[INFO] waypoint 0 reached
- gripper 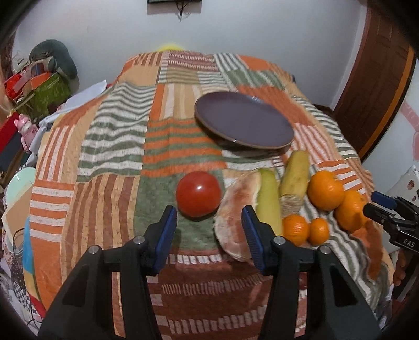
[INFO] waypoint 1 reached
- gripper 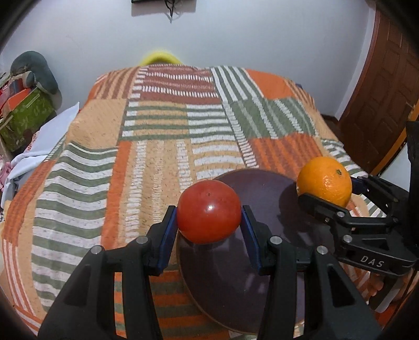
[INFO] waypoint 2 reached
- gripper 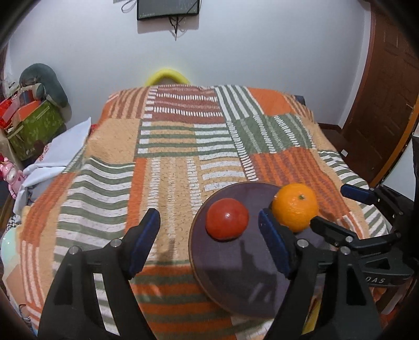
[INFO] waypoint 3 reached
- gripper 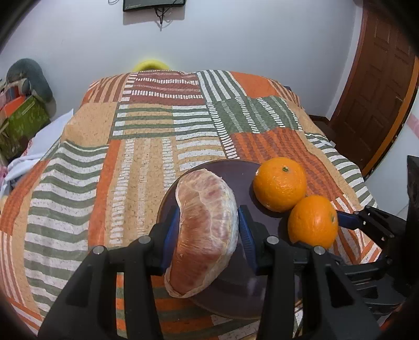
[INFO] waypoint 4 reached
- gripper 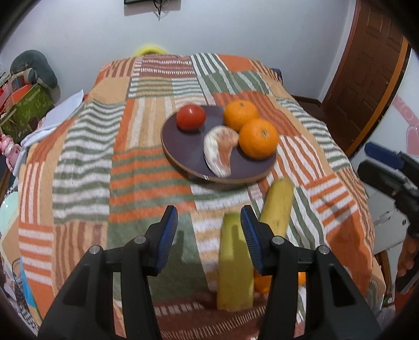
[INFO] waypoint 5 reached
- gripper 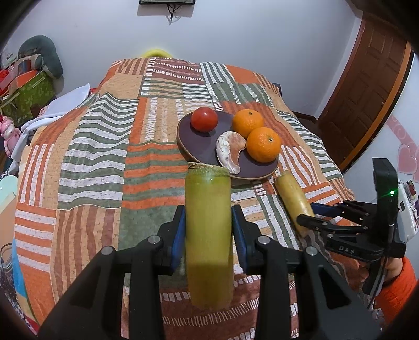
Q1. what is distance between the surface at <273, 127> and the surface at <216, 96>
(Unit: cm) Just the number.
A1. 18.3

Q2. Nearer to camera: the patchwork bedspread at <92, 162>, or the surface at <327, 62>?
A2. patchwork bedspread at <92, 162>

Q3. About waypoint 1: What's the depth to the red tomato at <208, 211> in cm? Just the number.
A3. 10.1

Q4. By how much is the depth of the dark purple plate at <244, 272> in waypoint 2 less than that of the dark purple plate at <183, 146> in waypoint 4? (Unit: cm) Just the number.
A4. 8.9

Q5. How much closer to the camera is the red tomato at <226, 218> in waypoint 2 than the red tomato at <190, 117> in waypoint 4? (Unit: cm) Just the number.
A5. 8.3

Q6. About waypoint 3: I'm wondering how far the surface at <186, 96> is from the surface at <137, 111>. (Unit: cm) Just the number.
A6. 13.2

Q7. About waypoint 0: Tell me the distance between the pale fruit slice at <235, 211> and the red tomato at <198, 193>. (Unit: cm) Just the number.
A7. 4.1

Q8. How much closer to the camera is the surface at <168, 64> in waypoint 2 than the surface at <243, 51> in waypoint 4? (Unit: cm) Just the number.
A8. 17.3

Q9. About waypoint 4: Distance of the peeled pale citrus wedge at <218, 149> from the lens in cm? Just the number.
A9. 22.6

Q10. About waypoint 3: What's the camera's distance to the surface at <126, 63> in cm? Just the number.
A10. 83.7

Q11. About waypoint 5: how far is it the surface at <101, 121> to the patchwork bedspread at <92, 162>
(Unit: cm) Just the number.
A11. 9.3

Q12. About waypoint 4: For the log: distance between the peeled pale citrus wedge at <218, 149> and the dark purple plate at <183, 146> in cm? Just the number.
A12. 5.7

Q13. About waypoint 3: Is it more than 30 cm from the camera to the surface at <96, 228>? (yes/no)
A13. no

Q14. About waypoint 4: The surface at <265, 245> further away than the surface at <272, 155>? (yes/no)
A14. no

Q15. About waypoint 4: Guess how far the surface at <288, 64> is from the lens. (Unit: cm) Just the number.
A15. 127.8

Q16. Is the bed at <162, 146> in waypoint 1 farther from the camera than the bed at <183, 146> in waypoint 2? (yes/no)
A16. no

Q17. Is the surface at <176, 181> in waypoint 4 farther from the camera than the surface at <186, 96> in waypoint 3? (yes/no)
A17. no

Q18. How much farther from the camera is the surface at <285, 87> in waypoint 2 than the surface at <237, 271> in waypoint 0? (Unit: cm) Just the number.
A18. 107.4

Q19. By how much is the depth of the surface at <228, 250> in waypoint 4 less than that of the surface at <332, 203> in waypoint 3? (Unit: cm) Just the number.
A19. 5.6

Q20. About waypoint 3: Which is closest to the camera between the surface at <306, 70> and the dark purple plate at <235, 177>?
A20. dark purple plate at <235, 177>

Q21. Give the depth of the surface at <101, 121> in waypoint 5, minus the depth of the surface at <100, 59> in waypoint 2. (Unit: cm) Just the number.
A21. -50.6

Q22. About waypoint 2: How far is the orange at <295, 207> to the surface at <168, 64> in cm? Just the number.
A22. 116.8

